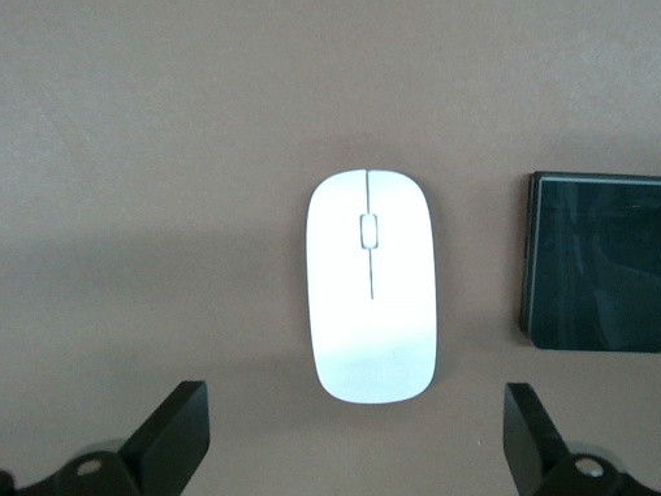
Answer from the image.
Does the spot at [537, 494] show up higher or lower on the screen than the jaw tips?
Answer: lower
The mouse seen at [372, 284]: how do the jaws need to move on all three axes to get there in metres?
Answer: 0.004 m to the right; 0.031 m up; 0.054 m forward
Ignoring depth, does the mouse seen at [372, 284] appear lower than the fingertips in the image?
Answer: no
